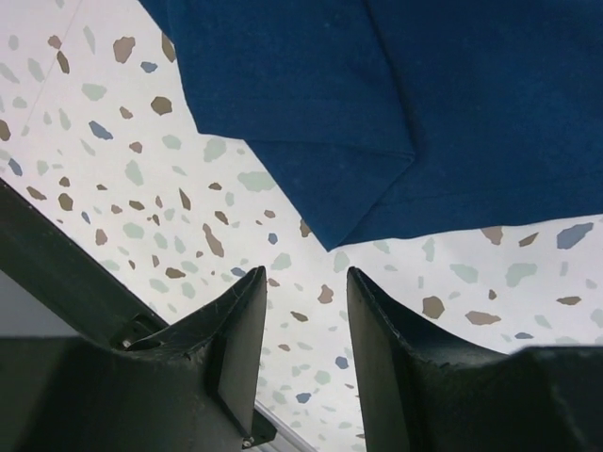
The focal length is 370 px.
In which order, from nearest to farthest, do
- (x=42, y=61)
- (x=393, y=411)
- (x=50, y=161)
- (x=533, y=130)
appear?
1. (x=393, y=411)
2. (x=533, y=130)
3. (x=42, y=61)
4. (x=50, y=161)

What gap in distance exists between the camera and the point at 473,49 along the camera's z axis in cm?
18.0

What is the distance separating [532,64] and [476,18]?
3.6 centimetres

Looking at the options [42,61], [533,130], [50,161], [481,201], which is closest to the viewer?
[533,130]

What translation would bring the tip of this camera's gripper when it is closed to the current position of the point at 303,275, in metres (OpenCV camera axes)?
(-0.003, 0.016, 0.137)

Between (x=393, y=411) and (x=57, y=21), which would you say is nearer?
(x=393, y=411)

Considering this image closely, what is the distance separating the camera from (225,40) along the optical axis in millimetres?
198

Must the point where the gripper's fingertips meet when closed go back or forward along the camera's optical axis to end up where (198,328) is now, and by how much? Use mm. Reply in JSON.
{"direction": "back", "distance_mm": 64}

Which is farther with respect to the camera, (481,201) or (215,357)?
(481,201)

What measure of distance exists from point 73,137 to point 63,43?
0.07m

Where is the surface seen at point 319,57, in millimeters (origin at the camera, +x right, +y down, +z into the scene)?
(6, -94, 198)

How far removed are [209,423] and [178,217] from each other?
244 millimetres

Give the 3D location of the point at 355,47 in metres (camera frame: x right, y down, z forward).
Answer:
(0.024, -0.096, 0.192)

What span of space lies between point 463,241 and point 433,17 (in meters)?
0.13

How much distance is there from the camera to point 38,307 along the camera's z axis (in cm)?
40.9

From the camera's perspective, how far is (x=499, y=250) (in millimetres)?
233

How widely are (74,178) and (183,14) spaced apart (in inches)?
7.15

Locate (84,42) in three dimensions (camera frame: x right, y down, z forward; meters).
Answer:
(-0.145, -0.122, 0.236)

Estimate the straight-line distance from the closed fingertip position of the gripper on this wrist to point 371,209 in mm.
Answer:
103

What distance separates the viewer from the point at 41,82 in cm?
26.1

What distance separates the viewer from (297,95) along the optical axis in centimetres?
21.0

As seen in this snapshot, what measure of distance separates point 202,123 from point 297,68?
0.226ft

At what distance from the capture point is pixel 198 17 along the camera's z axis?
0.19 metres

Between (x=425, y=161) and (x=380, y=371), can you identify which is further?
(x=425, y=161)

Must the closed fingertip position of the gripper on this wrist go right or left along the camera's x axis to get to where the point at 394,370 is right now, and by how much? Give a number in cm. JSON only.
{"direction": "right", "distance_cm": 1.7}

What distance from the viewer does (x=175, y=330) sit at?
0.274ft

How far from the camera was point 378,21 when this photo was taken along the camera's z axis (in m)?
0.18
